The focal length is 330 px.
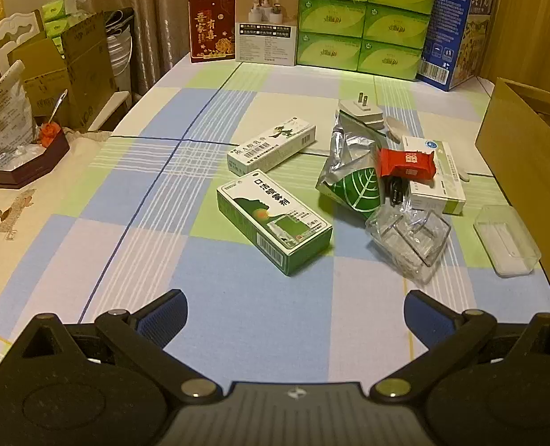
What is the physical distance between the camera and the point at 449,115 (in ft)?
1.79

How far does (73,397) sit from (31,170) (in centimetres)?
105.4

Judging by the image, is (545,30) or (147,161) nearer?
(147,161)

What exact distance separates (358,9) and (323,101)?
22.4 cm

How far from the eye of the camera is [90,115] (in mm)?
1119

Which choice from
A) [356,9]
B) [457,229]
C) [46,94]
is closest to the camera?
[457,229]

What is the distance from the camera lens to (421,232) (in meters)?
0.33

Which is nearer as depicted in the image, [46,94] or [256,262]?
[256,262]

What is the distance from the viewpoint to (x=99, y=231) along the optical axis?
1.109 feet

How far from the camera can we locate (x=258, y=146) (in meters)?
0.41

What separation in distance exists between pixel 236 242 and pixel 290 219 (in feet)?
0.20

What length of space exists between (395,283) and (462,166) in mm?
256

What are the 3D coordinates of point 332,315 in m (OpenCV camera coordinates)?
(0.049, 0.080, 0.277)

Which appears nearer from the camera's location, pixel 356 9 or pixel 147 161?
pixel 147 161

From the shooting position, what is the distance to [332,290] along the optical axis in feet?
0.97

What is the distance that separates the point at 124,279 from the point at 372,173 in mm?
285

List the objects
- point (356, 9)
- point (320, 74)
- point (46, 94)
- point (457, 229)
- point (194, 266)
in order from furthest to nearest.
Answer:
point (46, 94)
point (320, 74)
point (356, 9)
point (457, 229)
point (194, 266)

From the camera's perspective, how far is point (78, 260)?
0.31 m

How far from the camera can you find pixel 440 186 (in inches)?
14.33

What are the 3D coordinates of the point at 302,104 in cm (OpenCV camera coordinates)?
(4.5, -20.1, 54.0)

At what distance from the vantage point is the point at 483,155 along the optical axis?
44.8 cm

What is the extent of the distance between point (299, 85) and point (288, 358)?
0.51 m

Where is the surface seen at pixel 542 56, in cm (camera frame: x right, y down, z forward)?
(74.2, -46.5, 61.6)
